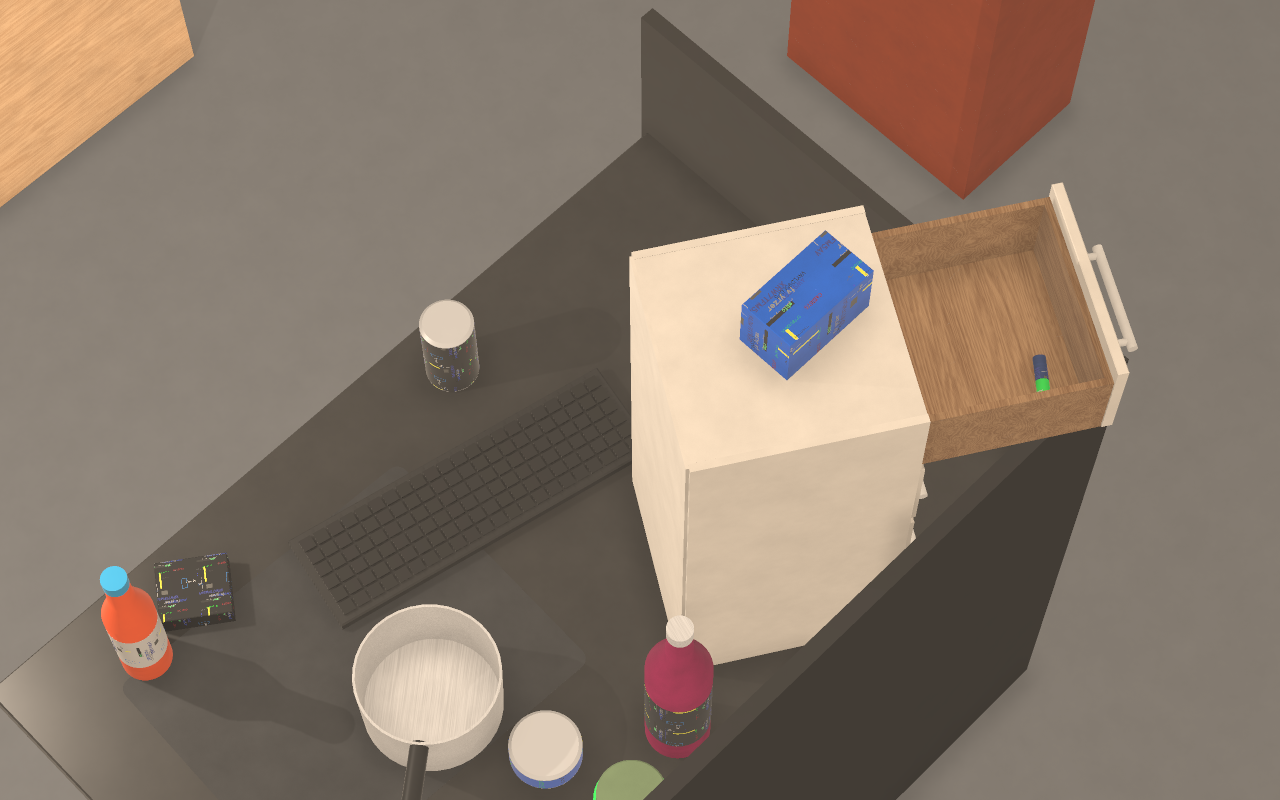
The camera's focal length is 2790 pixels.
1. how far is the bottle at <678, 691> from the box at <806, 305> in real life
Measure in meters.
about 0.50 m
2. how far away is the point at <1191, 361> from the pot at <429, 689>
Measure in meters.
about 1.43 m
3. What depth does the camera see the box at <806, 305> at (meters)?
about 2.78 m
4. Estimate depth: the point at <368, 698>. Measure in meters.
about 3.24 m
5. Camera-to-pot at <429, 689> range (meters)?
about 3.25 m
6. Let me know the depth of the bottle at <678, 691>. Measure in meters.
about 3.04 m
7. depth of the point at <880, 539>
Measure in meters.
about 3.04 m
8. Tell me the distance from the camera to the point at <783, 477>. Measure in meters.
about 2.84 m
